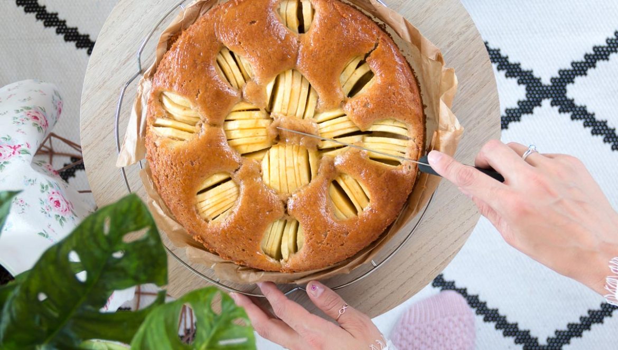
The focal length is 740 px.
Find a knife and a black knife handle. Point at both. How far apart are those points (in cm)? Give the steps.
Knife: at (420, 161), depth ≈ 69.7 cm
Black knife handle: at (482, 170), depth ≈ 66.5 cm
Difference in the image plane ≈ 5.2 cm
Depth difference = 69.7 - 66.5 = 3.2 cm
Straight-line distance = √(difference in the image plane² + depth difference²) = √(5.2² + 3.2²) = 6.1 cm
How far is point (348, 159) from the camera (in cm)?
70.7
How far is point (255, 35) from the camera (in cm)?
70.8
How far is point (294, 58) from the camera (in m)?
0.713
